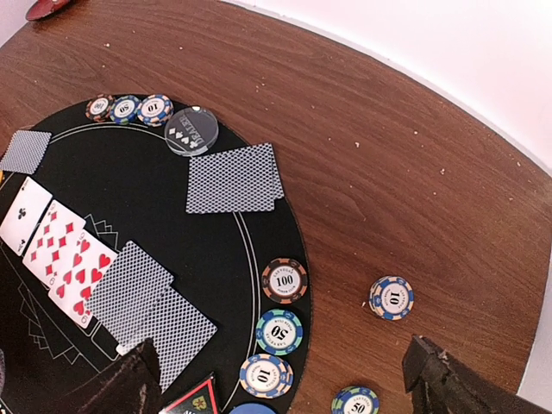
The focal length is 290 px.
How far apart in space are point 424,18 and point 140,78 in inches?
15.46

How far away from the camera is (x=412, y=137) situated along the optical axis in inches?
12.96

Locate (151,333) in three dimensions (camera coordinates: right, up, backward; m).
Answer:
(-0.117, -0.117, -0.231)

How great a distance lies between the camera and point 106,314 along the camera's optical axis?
0.233 m

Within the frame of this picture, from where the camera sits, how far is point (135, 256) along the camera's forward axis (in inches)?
9.93

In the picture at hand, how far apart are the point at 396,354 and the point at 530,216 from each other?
27.6cm

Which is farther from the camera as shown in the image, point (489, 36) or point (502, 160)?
point (502, 160)

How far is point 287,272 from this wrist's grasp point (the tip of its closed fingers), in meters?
0.159

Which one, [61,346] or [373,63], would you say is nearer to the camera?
[61,346]

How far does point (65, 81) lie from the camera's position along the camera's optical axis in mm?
336

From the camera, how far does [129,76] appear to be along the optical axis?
1.114 ft

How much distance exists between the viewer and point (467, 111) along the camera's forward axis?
36.5 centimetres

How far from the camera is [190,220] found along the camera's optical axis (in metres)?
0.272

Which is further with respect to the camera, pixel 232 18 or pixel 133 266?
pixel 232 18

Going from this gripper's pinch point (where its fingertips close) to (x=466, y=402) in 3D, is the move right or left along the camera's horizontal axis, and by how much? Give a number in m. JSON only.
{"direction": "right", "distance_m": 0.048}

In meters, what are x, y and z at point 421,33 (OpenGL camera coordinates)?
(0.197, 0.239, -0.327)

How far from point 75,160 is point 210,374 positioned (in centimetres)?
27.8

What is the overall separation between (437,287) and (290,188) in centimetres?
18.6

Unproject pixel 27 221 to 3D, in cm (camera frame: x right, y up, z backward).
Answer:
(-29.9, -1.9, -25.6)

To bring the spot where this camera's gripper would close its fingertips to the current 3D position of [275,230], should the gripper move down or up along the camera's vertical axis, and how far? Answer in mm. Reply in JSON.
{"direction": "up", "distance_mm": 30}

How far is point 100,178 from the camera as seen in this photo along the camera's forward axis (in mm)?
281

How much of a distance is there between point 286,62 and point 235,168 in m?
0.175

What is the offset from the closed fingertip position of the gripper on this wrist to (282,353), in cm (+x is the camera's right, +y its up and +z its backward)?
(0.0, -7.0, -13.3)

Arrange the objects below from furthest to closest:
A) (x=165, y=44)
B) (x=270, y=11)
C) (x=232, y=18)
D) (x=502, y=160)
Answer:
(x=270, y=11), (x=232, y=18), (x=165, y=44), (x=502, y=160)

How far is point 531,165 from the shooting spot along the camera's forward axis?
0.336m

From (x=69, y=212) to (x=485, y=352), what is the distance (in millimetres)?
482

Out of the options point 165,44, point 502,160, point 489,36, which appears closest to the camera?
point 489,36
